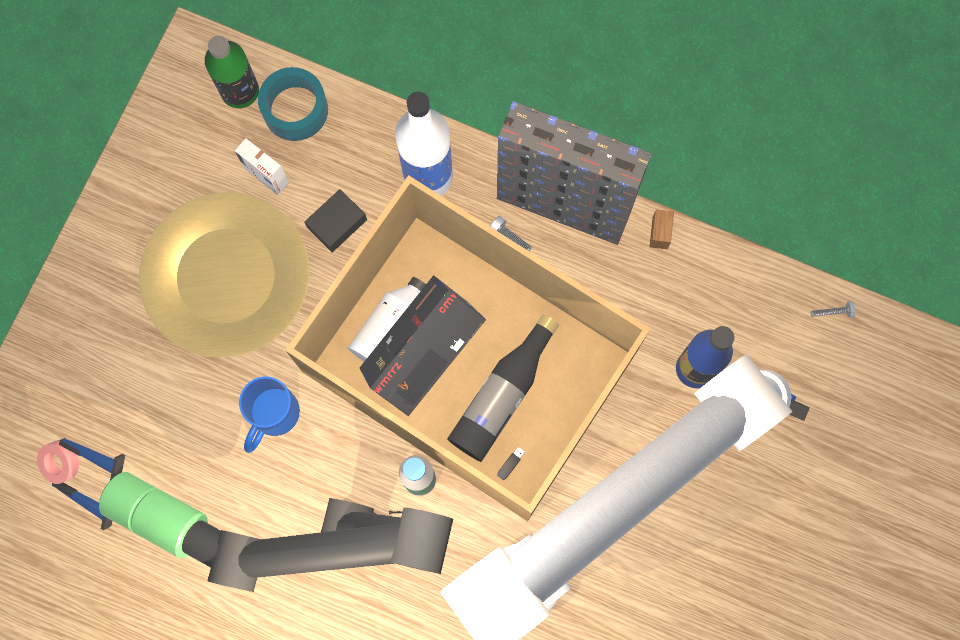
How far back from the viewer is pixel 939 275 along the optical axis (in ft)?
8.915

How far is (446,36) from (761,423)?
1542mm

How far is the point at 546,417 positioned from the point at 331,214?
443 mm

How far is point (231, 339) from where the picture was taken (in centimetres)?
195.0

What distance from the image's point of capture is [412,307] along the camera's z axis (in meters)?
1.856

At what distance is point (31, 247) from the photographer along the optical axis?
8.996 ft

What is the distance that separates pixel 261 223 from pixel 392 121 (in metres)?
0.258

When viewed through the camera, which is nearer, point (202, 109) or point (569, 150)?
point (569, 150)

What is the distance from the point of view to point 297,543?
5.243 ft

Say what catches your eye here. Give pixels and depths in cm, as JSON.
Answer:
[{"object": "USB stick", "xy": [510, 464], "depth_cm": 190.8}]

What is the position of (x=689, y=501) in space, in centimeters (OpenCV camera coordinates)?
(30.5, 26.4, 190.6)

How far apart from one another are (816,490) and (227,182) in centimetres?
99.8

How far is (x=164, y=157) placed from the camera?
202.4 centimetres

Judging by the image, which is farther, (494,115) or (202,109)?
(494,115)

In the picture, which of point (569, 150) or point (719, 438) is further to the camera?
point (569, 150)

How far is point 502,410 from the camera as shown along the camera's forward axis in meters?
1.877

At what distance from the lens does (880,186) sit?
9.054 feet

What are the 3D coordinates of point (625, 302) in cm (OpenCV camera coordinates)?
(21.9, -2.6, 197.0)
